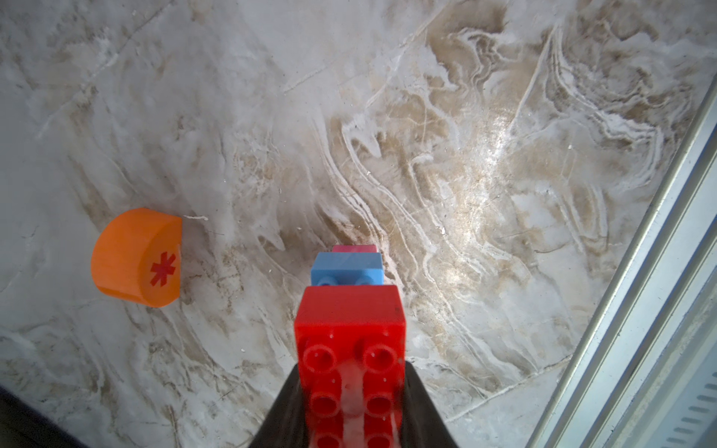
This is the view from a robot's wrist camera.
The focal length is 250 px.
The real-world distance between the orange dome @ column 135, row 257 and the long red brick @ column 349, row 321 is approximately 164 millimetres.
The real-world distance between the spot at column 550, row 421 and the spot at column 472, row 111 is approximately 255 millimetres.
The real-world distance between the spot at column 563, row 112 and the spot at column 292, row 135 is approximately 172 millimetres.
The real-world distance between the spot at column 531, row 284 and the spot at column 543, row 406 is approximately 113 millimetres.
Between the long red brick @ column 349, row 321 and the orange dome @ column 135, row 257, the one more in the foreground is the long red brick.
Comparing how far the spot at column 472, row 111 and the spot at column 531, row 284 are from the camera, the nearer is the spot at column 472, row 111.
